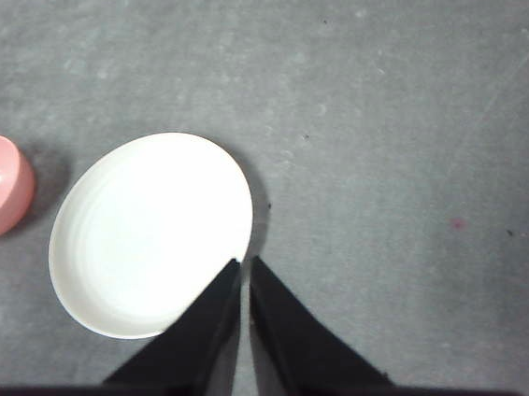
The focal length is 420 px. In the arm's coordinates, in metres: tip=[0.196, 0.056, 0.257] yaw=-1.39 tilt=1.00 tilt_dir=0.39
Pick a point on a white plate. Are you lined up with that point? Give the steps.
White plate: pixel (157, 216)
Going straight down, the gripper lands at: (339, 385)
Offset right in the image ≈ -0.157 m
Offset up in the image ≈ 0.152 m
Image right, in the arm's axes = (cos(yaw), sin(yaw)) = (cos(-1.39), sin(-1.39)) = (0.180, -0.984)
Image up, in the arm's axes = (-sin(yaw), cos(yaw)) = (0.984, 0.180)
Move = offset right × image right + offset up × image up = -0.157 × (0.180, -0.984) + 0.152 × (0.984, 0.180) = (0.121, 0.182) m
Target = tip + move = (0.196, 0.056) + (0.121, 0.182) = (0.317, 0.238) m
Length of the move = √(0.121² + 0.182²) = 0.219 m
Lined up (within 0.02 m)? 0.219 ≥ 0.02, so no
